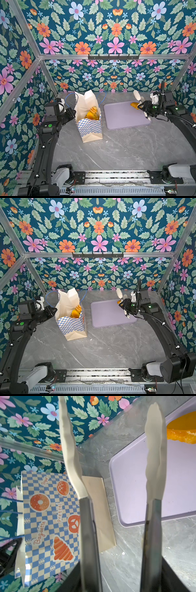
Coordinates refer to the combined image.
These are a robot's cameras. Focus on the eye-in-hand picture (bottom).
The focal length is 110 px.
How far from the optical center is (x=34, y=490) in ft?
1.123

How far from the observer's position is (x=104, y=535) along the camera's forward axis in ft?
1.357

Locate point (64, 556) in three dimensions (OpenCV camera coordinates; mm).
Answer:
(-85, 156, 325)

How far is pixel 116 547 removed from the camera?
43.2 centimetres

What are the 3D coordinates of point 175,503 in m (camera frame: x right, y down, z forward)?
(0.212, 0.024, 0.264)

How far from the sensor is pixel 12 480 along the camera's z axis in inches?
28.92

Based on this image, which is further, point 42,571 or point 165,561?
point 42,571

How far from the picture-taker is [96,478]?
49.4 cm

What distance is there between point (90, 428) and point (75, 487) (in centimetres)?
59.2

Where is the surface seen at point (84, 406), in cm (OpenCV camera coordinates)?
(-5.4, -33.8, 46.3)

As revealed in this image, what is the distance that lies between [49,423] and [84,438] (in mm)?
177

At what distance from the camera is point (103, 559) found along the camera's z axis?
0.489 m

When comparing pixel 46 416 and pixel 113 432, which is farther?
pixel 46 416

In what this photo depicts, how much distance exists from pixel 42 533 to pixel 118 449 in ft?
1.205

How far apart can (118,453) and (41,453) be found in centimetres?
59.7

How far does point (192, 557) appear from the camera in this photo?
0.768ft

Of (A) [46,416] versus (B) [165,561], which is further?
(A) [46,416]

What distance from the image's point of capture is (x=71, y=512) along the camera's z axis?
37.0 centimetres

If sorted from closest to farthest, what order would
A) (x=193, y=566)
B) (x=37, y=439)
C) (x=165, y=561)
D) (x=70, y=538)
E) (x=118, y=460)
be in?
1. (x=165, y=561)
2. (x=193, y=566)
3. (x=70, y=538)
4. (x=118, y=460)
5. (x=37, y=439)

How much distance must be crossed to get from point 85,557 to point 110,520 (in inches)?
15.86

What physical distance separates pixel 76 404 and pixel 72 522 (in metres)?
0.431

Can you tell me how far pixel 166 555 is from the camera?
0.285 meters

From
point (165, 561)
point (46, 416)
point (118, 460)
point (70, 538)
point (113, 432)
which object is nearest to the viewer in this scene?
point (165, 561)
